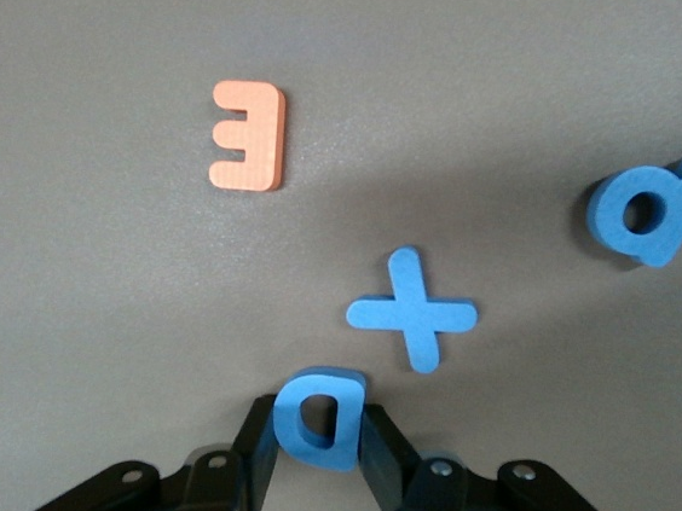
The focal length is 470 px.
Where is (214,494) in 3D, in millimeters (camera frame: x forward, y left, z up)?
(99, 27, -51)

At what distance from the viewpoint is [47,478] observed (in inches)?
6.83

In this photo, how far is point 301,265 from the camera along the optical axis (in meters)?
0.149

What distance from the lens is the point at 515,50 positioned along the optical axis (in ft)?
0.433

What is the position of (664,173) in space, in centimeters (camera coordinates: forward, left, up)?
(12.2, -8.6, 2.2)

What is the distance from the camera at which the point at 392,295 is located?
0.476 ft

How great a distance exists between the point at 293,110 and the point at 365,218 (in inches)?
1.56

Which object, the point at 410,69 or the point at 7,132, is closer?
the point at 410,69

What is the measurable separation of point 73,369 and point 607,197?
0.594 feet

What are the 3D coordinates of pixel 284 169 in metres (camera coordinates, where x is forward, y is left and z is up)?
(0.146, 0.017, 0.027)

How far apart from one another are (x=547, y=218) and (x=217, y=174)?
0.324 ft

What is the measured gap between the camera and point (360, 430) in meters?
0.147

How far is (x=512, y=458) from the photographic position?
14.5 cm

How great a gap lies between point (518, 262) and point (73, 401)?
160 millimetres

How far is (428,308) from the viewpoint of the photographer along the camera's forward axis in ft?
0.448

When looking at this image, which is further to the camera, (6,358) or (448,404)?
(6,358)

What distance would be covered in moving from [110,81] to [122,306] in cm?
7.4

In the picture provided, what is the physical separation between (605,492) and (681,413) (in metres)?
0.033

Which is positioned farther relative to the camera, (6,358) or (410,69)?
(6,358)

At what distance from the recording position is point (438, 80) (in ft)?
0.447

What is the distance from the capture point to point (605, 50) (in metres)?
0.128
